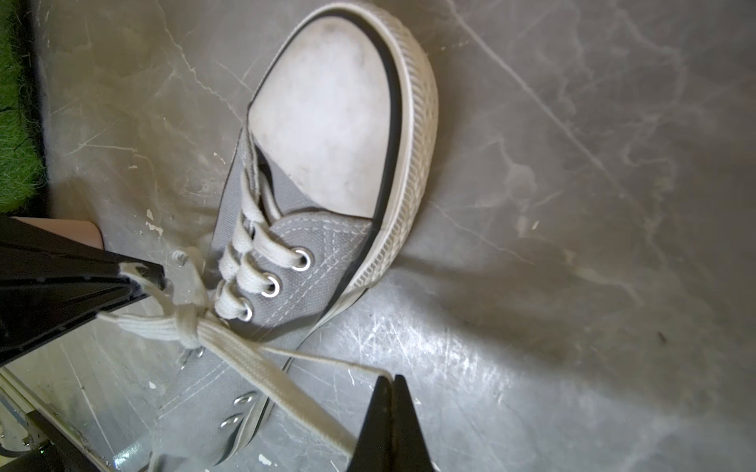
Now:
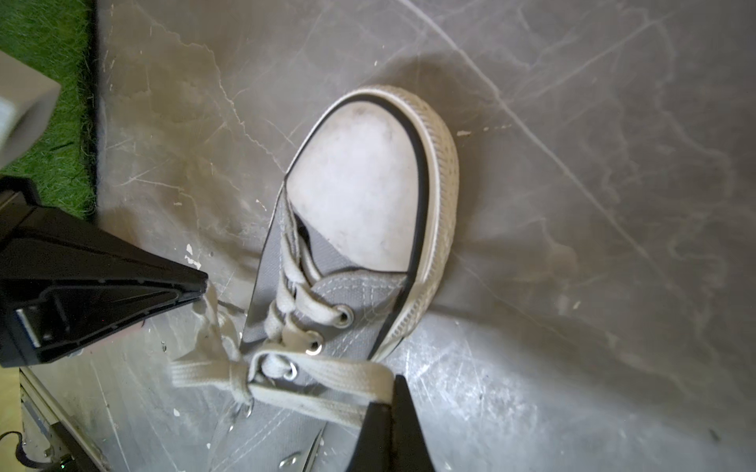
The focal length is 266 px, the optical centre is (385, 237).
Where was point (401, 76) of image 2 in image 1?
out of view
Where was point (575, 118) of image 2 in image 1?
[531, 27]
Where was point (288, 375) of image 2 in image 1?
[243, 316]
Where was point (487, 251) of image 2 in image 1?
[448, 180]
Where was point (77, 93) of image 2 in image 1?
[10, 51]
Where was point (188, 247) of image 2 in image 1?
[148, 212]
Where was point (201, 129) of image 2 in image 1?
[150, 82]
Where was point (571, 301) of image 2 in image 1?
[530, 222]
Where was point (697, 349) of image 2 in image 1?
[648, 254]
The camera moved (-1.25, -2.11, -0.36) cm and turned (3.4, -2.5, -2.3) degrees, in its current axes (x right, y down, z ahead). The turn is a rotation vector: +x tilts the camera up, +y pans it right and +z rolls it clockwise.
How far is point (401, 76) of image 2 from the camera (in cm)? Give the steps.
Match in image 1: out of view, so can't triangulate
Depth by eye: about 13.3 cm
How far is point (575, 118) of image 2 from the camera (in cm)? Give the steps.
Match in image 1: (531, 27)
Lens distortion: small, but non-square pixels can throw off triangulation
Depth by eye: about 10.2 cm
